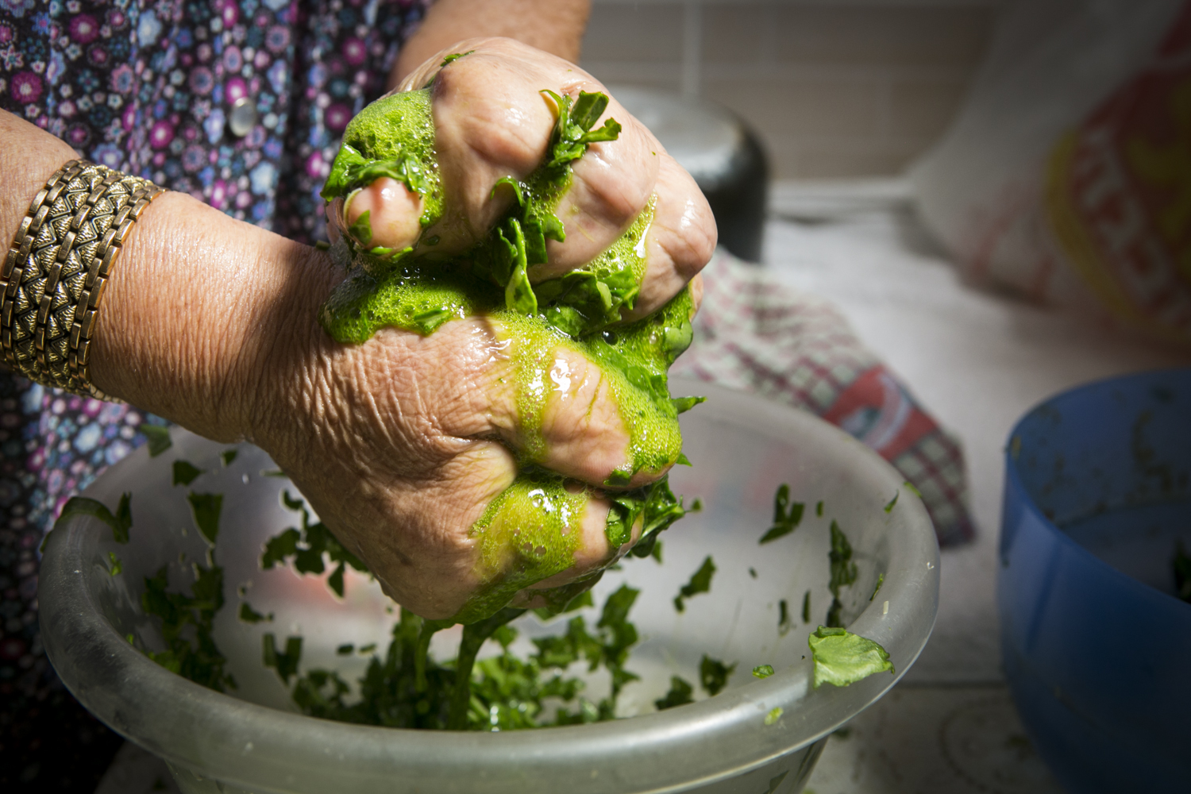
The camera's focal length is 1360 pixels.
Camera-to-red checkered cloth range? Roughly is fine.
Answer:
54 centimeters
